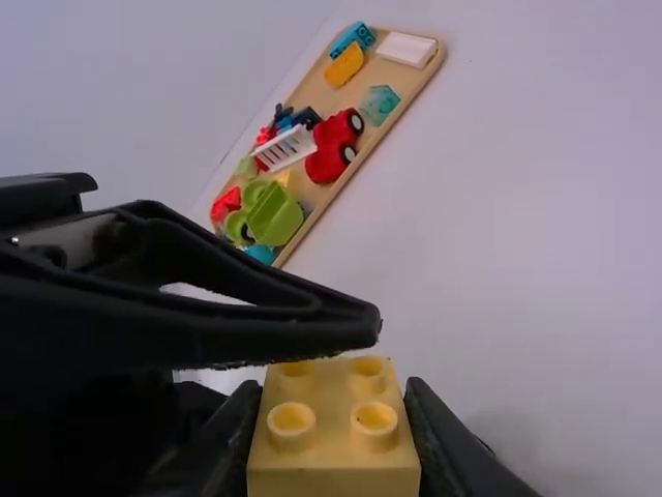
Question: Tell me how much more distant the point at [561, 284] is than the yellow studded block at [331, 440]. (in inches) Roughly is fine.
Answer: 7

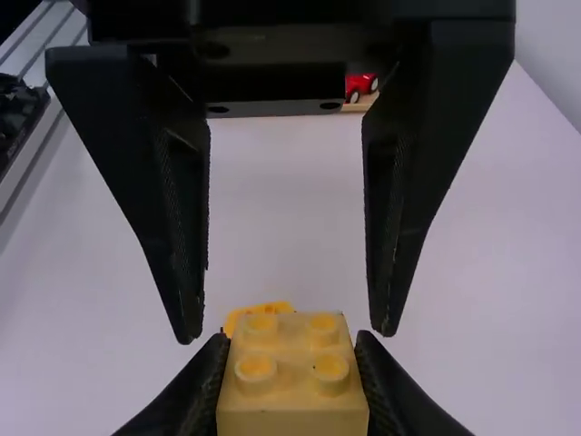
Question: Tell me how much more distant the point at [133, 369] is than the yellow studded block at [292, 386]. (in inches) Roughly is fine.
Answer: 8

